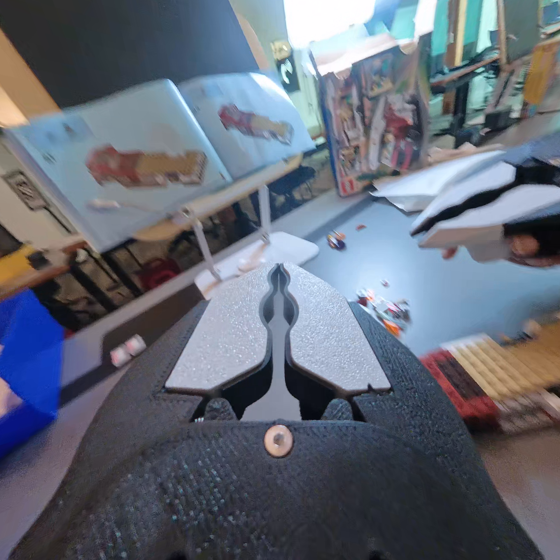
What is the depth value of the book stand at (272, 245)?
Options: 0.510 metres | 0.301 metres
Answer: 0.510 metres
Quick one: depth of the spot at (407, 201)?
Options: 0.231 metres | 0.326 metres | 0.462 metres
Answer: 0.462 metres
What's the distance to the spot at (550, 361) from the camera position?
Options: 0.766 metres | 0.365 metres | 0.174 metres
Answer: 0.174 metres
